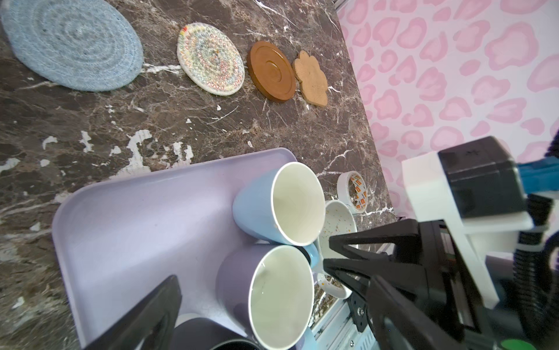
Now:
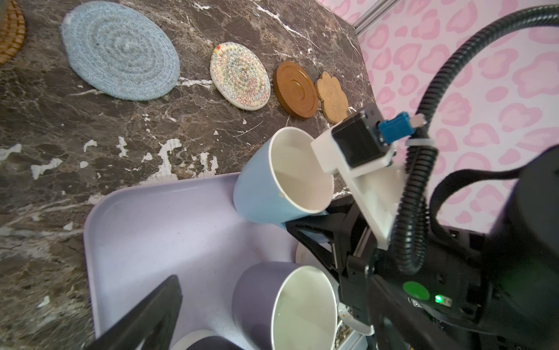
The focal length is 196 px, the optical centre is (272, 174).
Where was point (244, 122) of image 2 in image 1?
[219, 108]
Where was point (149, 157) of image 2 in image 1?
[118, 150]
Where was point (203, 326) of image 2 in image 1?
[189, 310]
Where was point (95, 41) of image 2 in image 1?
[42, 27]
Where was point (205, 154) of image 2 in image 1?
[178, 143]
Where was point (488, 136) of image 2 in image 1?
[462, 109]
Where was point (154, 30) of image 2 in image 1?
[109, 11]
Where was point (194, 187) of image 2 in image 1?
[170, 177]
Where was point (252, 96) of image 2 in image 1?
[225, 81]
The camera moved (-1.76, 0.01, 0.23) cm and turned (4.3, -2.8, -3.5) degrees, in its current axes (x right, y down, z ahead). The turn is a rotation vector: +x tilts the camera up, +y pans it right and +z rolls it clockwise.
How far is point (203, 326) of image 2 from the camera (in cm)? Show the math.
In image 1: (189, 310)
Lens distortion: small, but non-square pixels can throw off triangulation
Estimated depth ≈ 20.7 cm
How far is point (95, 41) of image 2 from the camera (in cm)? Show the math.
In image 1: (42, 27)
Lens distortion: small, but non-square pixels can throw off triangulation
Estimated depth ≈ 20.1 cm
